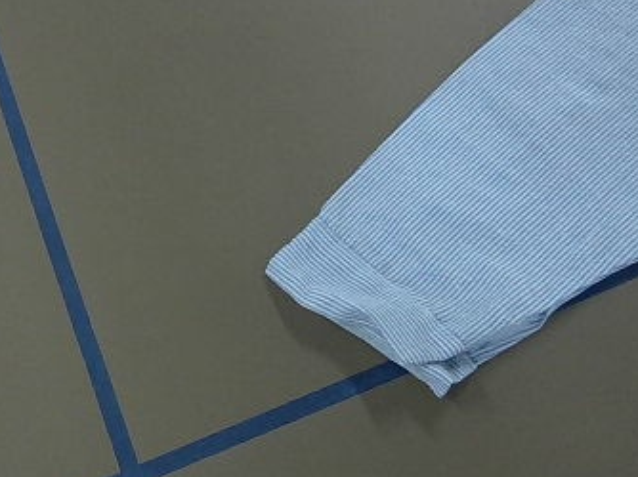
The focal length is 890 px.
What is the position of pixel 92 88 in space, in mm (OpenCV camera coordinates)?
(-136, -90, 524)

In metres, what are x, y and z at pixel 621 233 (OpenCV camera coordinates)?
(0.158, -0.003, 0.483)

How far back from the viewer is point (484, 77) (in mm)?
517

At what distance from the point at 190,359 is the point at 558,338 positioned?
190mm

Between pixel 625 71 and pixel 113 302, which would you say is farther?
pixel 625 71

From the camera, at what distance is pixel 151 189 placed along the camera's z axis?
0.50 metres

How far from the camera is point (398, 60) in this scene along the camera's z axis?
524 mm

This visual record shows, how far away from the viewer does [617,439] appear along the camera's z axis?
0.45m

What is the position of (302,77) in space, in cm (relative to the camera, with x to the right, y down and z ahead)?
(-1.0, -9.5, 52.2)

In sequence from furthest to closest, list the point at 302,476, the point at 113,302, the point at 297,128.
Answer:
the point at 297,128 > the point at 113,302 > the point at 302,476

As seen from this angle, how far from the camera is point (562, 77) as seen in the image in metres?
0.52

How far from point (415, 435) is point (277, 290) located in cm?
10.3

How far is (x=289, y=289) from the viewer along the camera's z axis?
0.47 meters

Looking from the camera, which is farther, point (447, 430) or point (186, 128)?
point (186, 128)

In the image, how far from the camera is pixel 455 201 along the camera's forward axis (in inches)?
19.31

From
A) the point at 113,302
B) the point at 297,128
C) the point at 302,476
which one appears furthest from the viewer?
the point at 297,128

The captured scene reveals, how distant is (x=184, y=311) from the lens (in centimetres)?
47.7

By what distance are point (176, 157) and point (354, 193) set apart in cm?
10.4

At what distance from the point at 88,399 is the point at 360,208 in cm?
17.8

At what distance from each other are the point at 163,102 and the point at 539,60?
0.716 ft

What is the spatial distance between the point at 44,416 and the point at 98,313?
2.40 inches

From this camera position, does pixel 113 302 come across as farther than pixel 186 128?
No

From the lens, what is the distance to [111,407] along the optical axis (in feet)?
1.51
